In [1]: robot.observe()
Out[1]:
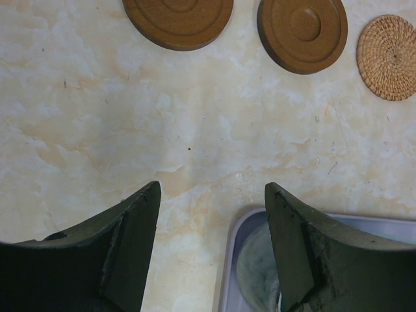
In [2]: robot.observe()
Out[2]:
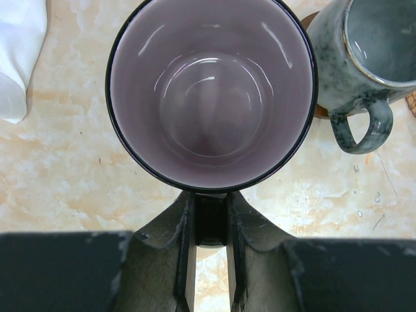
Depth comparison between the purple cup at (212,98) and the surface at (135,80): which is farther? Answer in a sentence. Ranking the purple cup at (212,98) and the surface at (135,80) by depth, the farther comes out as the purple cup at (212,98).
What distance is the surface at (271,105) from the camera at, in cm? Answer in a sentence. The estimated depth of the surface at (271,105) from the camera is 14.0 cm.
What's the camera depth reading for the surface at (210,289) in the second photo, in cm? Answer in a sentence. The surface at (210,289) in the second photo lies at roughly 25.7 cm from the camera.
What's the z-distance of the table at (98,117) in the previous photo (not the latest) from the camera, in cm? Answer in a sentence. The table at (98,117) in the previous photo (not the latest) lies at roughly 23.5 cm from the camera.
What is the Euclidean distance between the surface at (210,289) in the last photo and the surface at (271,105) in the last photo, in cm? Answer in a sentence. A straight line from the surface at (210,289) in the last photo to the surface at (271,105) in the last photo would be 20.4 cm long.
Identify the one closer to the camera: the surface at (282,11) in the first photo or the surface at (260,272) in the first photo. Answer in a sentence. Of the surface at (282,11) in the first photo and the surface at (260,272) in the first photo, the lower depth value goes to the surface at (260,272) in the first photo.
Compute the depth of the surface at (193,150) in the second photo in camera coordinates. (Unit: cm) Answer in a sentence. The image puts the surface at (193,150) in the second photo at a depth of 15.7 cm.
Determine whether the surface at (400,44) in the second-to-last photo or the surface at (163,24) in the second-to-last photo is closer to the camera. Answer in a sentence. Comparing the surface at (400,44) in the second-to-last photo and the surface at (163,24) in the second-to-last photo, the smaller distance from the camera belongs to the surface at (163,24) in the second-to-last photo.
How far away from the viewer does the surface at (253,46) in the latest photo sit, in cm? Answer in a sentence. The range from the camera to the surface at (253,46) in the latest photo is 13.1 cm.
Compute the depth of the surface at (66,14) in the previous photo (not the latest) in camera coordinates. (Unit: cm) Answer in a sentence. From the lens, the surface at (66,14) in the previous photo (not the latest) is about 22.9 cm away.
